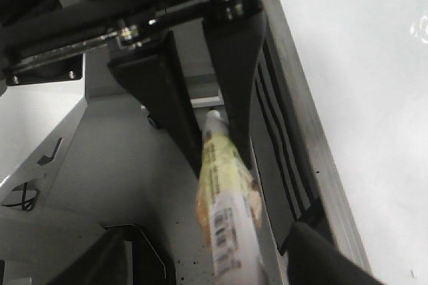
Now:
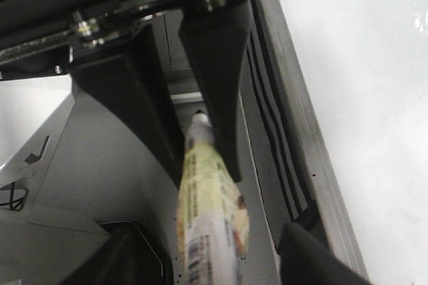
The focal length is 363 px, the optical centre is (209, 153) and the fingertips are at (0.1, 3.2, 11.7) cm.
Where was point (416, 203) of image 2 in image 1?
[414, 196]
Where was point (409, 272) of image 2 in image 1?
[408, 261]
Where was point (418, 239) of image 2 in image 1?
[416, 230]
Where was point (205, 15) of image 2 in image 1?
[226, 23]
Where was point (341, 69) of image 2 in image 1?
[342, 73]
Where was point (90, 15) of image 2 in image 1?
[131, 23]
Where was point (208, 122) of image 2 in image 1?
[221, 117]
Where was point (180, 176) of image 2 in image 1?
[200, 164]
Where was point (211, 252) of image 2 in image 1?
[234, 220]
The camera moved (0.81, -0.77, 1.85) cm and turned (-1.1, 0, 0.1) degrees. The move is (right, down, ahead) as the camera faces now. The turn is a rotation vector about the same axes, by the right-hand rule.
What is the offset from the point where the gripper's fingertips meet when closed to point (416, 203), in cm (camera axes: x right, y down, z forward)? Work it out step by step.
In image 1: (414, 196)
Lens distortion: small, but the parallax is too slight for a reliable depth
Depth by eye ≈ 22.8 cm
Right of the camera = (x − centre x) × depth ÷ focal length = (416 − 209) × 22.8 ÷ 363 = 13.0 cm
Down from the camera = (y − centre y) × depth ÷ focal length = (203 − 153) × 22.8 ÷ 363 = 3.1 cm
Offset = (right, down, depth) − fingertips = (13.0, 3.1, 22.8) − (0.1, 3.2, 11.7) = (12.9, -0.1, 11.1) cm
Is that point where the fingertips would close? no
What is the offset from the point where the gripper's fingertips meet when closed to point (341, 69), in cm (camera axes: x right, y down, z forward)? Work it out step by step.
In image 1: (342, 73)
Lens distortion: small
Corrected for the turn = (342, 73) rotated by (1.1, 0, -0.1) degrees = (342, 65)
Shift in y = 65 − 69 = -4 px, too small to triangulate
Depth by eye ≈ 28.8 cm
Right of the camera = (x − centre x) × depth ÷ focal length = (341 − 209) × 28.8 ÷ 363 = 10.5 cm
Down from the camera = (y − centre y) × depth ÷ focal length = (69 − 153) × 28.8 ÷ 363 = -6.7 cm
Offset = (right, down, depth) − fingertips = (10.5, -6.7, 28.8) − (0.1, 3.2, 11.7) = (10.4, -9.9, 17.1) cm
Is that point where the fingertips would close? no
